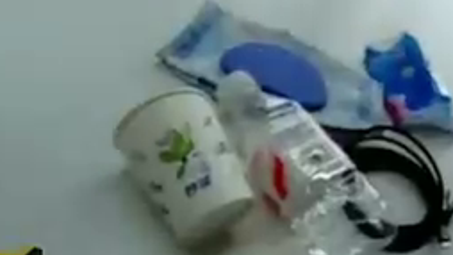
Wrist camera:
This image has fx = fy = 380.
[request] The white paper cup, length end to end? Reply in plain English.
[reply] I'd put the white paper cup at 8.8 cm.
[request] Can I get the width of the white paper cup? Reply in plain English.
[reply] About 6.1 cm across.
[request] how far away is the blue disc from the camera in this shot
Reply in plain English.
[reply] Maybe 37.3 cm.
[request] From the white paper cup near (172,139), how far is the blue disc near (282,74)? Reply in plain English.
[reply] About 17.9 cm.
